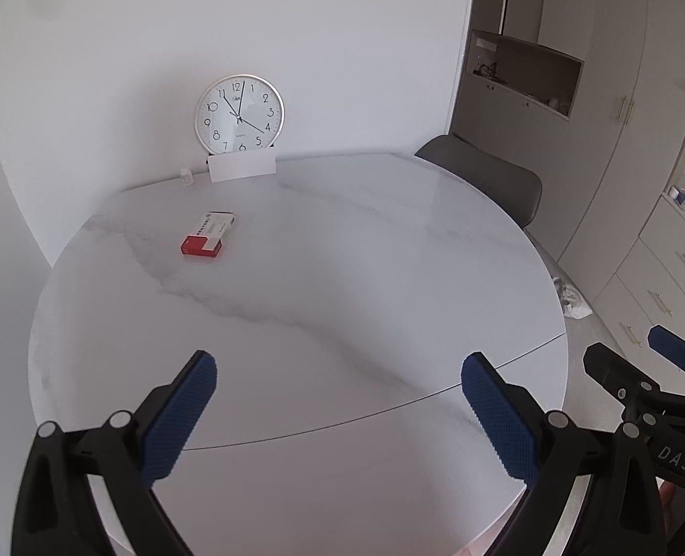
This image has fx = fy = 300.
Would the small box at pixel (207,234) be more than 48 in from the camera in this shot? No.
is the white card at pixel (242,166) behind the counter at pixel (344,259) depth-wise Yes.
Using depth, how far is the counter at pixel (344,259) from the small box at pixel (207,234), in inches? 11.7 in.
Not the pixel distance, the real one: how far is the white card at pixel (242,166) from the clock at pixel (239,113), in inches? 6.2 in.
